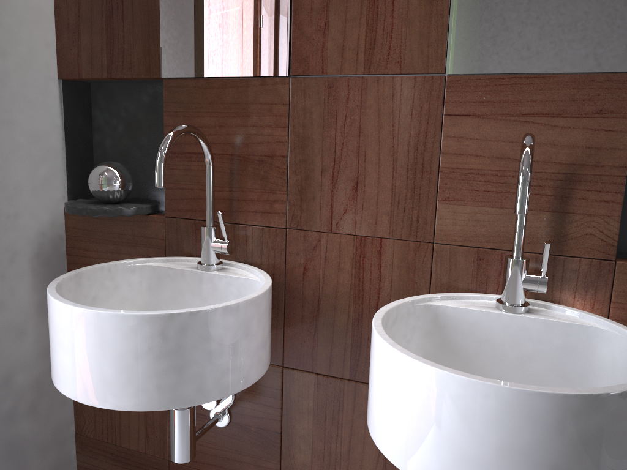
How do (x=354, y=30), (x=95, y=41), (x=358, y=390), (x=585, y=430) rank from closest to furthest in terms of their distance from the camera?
(x=585, y=430) < (x=354, y=30) < (x=358, y=390) < (x=95, y=41)

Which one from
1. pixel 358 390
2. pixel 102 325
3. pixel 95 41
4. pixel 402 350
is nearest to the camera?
pixel 402 350

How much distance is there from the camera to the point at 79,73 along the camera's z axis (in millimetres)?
1316

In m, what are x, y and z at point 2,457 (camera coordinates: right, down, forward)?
(-0.74, 0.53, 1.30)

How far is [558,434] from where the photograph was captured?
64 cm

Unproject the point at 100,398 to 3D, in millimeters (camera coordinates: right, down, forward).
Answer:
(-347, 267, 886)

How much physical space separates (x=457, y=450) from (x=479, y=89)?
0.63 meters

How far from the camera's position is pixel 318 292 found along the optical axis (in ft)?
3.83

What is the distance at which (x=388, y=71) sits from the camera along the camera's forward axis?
3.42 ft

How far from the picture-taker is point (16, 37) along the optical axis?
1.23 metres

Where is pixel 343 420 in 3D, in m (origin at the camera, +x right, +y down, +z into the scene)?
(0.07, 0.41, 1.19)

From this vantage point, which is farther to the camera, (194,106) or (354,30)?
(194,106)

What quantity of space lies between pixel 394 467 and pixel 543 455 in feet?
1.91

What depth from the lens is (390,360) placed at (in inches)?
29.6

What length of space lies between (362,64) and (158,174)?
17.5 inches

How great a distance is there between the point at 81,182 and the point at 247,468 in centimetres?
85

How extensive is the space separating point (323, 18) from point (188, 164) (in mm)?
440

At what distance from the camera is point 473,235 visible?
1.03m

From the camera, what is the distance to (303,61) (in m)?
1.10

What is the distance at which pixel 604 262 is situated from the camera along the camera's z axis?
95 centimetres

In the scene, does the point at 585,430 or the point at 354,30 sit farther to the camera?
the point at 354,30

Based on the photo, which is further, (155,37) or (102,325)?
(155,37)

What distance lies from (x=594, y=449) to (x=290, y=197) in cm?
72
